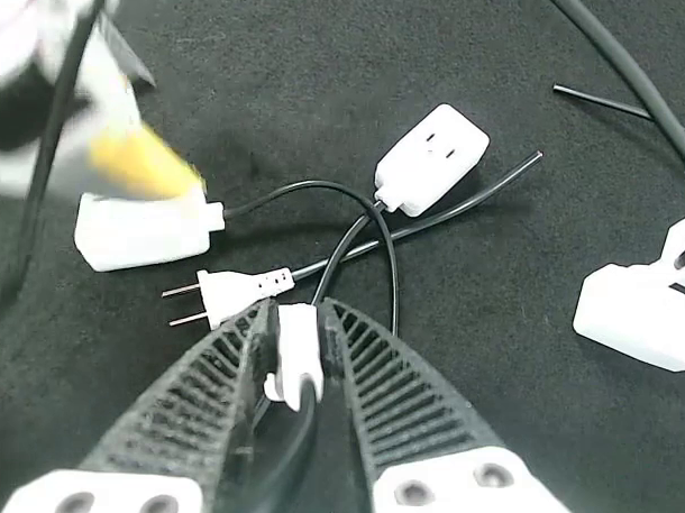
Out of the surface at (632, 54) and the surface at (574, 320), the one further from the camera is the surface at (632, 54).
In this image, the depth of the surface at (644, 362) is roughly 22 centimeters.
In the real scene, the surface at (574, 320) and the surface at (5, 370) are separated by 23 centimeters, point to point.
Looking through the camera, the surface at (371, 86) is about 26 centimeters away.
By my estimate, the surface at (466, 473) is 8 centimeters from the camera.
